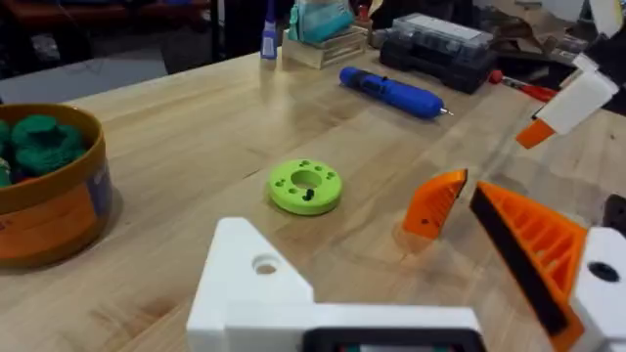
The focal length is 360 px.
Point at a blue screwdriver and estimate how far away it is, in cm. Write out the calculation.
Location: (403, 96)
Opposite edges: (341, 71), (451, 115)
Size in pixels = √((451 - 341)² + (115 - 71)²) = 118 px
True size ≈ 22.7 cm
Depth = focal length × true size / size in pixels = 360 × 22.7 / 118 = 69.3 cm
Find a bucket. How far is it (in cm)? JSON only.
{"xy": [55, 206], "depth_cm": 28.5}
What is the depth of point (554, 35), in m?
1.447
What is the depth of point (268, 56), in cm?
77.9
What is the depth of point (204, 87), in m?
0.639
